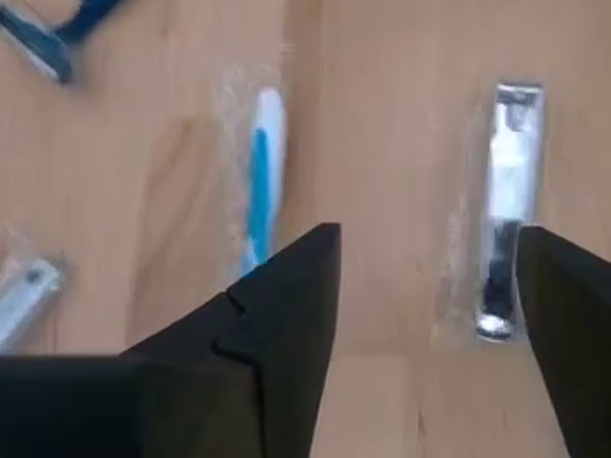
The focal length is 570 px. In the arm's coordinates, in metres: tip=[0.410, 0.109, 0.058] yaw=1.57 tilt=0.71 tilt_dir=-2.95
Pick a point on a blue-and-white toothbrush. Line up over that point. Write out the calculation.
Blue-and-white toothbrush: at (266, 136)
Spot straight below the gripper: (459, 280)
Error right in the image ≈ -0.062 m
Error up in the image ≈ 0.047 m
Image right, in the arm's axes = (cos(yaw), sin(yaw)) = (cos(1.57), sin(1.57)) = (0.001, 1.000)
Image up, in the arm's axes = (-sin(yaw), cos(yaw)) = (-1.000, 0.001)
Move = error right * image right + error up * image up = -0.062 * (0.001, 1.000) + 0.047 * (-1.000, 0.001) = (-0.047, -0.062) m
New position = tip + move = (0.410, 0.109) + (-0.047, -0.062) = (0.363, 0.047) m
Distance to move = sqrt((-0.047)^2 + (-0.062)^2) = 0.078 m
Lined up before moving (within 0.02 m)? 0.078 >= 0.02, so no
